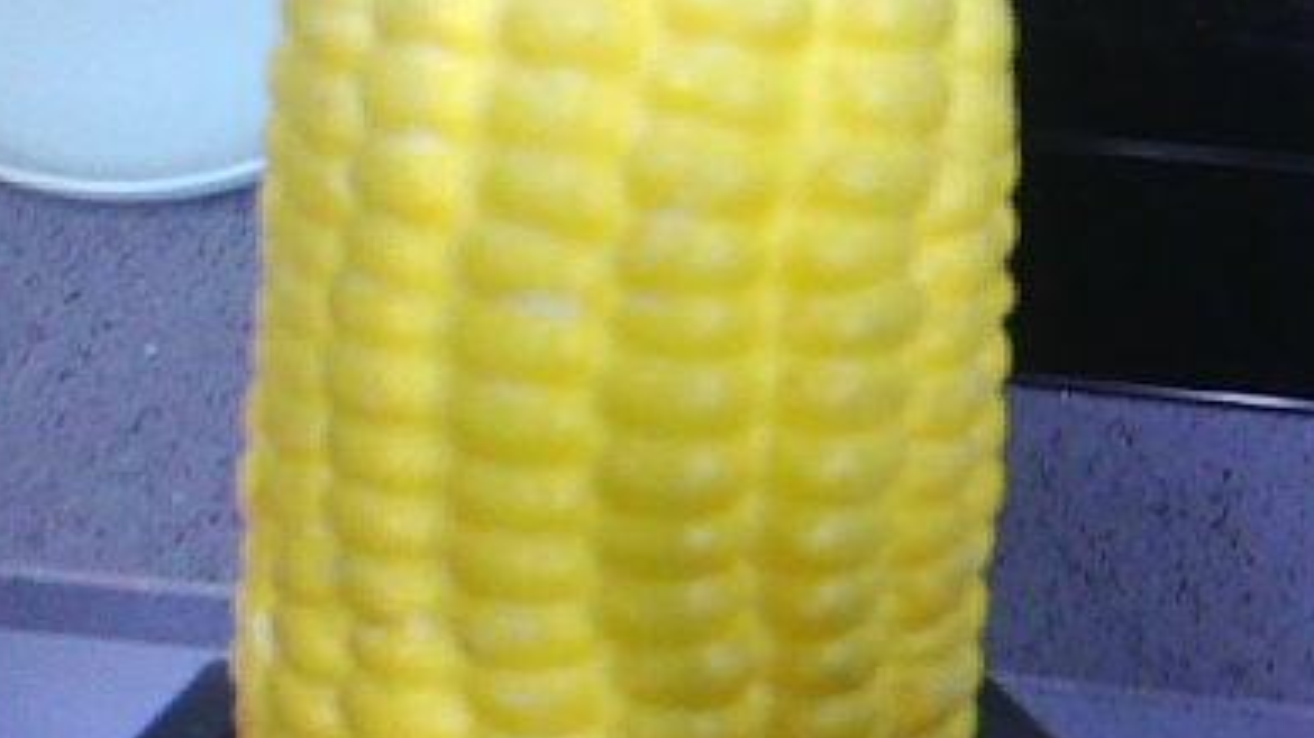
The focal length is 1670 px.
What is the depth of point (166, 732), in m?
0.10
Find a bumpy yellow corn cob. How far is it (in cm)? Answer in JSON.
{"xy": [621, 466], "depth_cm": 8.8}
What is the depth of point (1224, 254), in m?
0.48
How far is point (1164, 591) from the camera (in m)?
0.43
